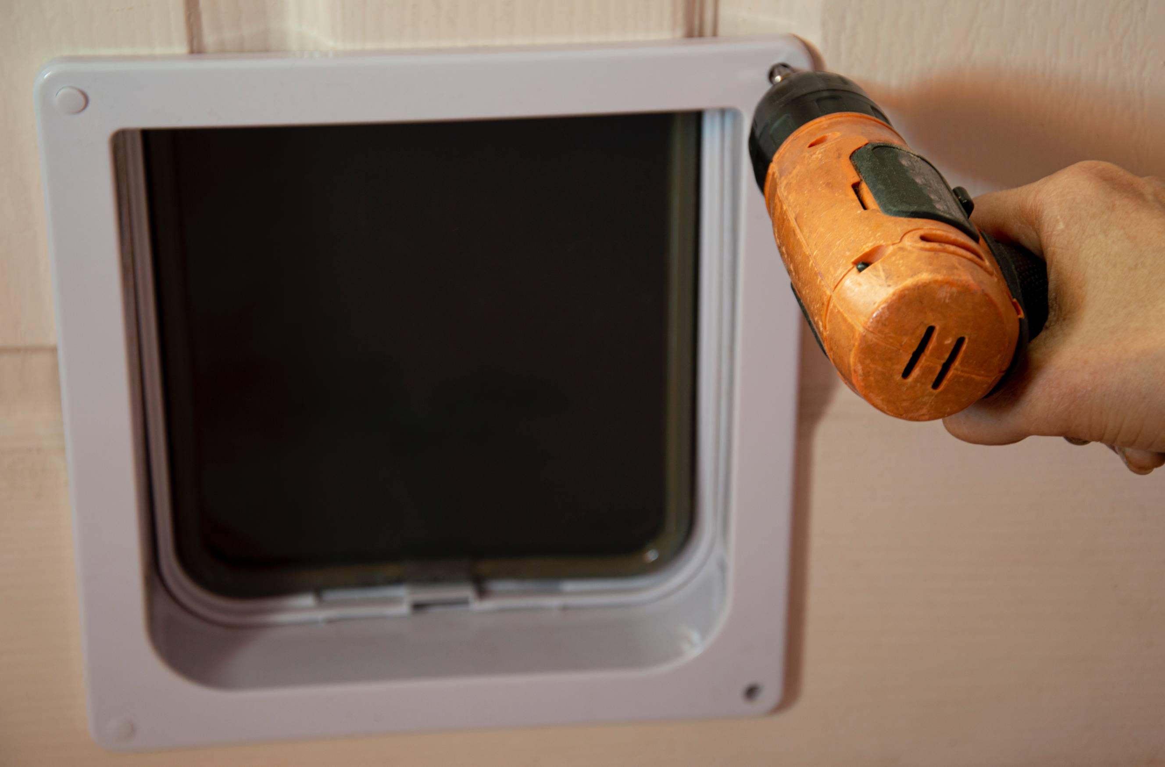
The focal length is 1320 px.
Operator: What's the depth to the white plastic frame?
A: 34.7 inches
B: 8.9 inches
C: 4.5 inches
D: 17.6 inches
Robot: D
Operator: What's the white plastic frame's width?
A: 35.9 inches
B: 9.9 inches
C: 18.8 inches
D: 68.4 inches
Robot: B
